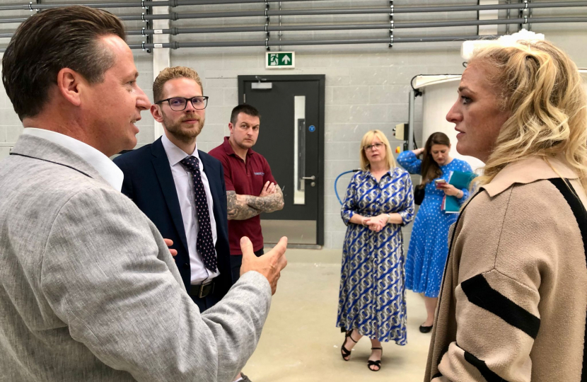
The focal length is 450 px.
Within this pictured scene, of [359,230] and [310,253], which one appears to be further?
[310,253]

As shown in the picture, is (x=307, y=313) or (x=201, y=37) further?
(x=201, y=37)

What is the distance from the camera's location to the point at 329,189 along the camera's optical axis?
18.0 feet

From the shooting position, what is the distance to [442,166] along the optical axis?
11.7ft

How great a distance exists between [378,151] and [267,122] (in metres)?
2.61

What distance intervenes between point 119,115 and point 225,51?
475cm

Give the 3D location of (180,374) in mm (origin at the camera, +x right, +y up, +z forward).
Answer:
(-182, -295, 718)

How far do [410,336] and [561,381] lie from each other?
2.68 meters

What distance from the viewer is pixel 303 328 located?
357cm

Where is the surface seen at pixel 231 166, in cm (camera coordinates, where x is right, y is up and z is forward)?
(-41, 16, 296)

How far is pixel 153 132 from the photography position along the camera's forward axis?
560cm

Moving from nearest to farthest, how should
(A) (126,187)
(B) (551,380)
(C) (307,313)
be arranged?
(B) (551,380)
(A) (126,187)
(C) (307,313)

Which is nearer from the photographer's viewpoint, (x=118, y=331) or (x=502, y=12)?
(x=118, y=331)

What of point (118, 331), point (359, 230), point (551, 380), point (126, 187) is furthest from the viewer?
point (359, 230)

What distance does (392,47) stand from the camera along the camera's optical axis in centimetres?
521

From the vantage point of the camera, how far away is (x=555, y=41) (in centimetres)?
496

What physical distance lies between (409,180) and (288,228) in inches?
107

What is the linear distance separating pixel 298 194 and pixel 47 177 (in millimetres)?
4787

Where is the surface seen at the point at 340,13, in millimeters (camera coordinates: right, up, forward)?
(535, 2015, 5074)

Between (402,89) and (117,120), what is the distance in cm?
474

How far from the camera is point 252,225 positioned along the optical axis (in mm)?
2938

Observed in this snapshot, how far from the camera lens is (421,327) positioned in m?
3.52

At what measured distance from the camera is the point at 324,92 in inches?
210
